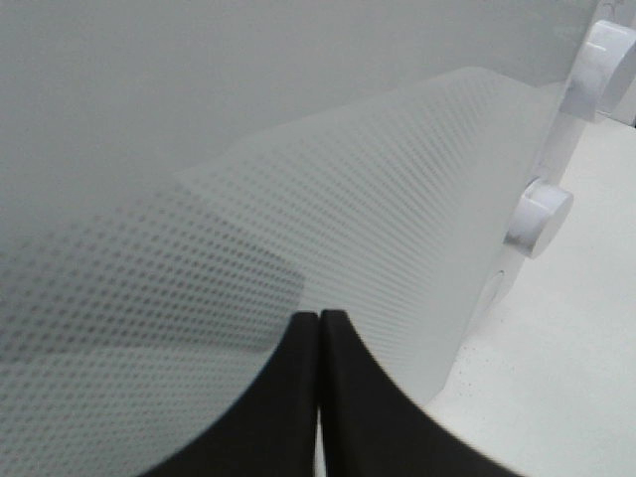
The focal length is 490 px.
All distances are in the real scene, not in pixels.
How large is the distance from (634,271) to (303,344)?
0.41m

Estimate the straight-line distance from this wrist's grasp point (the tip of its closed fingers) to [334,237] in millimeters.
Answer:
31

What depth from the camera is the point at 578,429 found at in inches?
11.78

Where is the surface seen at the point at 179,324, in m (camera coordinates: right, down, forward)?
(-0.030, 0.024, 0.109)

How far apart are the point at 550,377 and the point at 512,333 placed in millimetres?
37

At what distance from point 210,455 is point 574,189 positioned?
51.2 centimetres

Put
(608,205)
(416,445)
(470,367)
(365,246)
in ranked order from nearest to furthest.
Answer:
(416,445) → (365,246) → (470,367) → (608,205)

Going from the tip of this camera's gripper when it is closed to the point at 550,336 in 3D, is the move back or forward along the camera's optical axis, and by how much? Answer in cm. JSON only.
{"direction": "forward", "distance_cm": 23.0}

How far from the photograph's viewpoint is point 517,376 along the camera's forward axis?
32.5cm

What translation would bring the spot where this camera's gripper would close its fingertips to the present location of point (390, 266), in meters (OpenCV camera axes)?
(0.025, -0.015, 0.045)

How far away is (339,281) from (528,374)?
0.784ft

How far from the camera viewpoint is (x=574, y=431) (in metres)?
0.30

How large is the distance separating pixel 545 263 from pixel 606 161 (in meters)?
0.21

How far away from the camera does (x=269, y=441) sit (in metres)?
0.07

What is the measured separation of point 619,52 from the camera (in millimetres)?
205

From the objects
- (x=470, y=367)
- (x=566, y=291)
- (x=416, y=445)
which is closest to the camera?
(x=416, y=445)

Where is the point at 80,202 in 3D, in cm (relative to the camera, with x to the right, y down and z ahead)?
(-4.0, -0.2, 8.3)

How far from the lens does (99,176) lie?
0.08m

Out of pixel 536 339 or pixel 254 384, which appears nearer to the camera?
pixel 254 384

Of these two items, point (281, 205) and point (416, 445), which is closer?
point (416, 445)

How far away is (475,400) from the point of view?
0.31 meters

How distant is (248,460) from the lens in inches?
2.43

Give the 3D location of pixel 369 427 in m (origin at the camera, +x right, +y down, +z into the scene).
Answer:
(0.008, 0.030, 0.070)

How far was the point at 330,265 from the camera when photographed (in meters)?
0.14

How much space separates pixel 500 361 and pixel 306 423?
11.68 inches

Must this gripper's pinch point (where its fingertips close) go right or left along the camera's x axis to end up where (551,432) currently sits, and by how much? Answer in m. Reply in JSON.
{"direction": "right", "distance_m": 0.141}

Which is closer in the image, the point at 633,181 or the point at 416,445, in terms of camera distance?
the point at 416,445
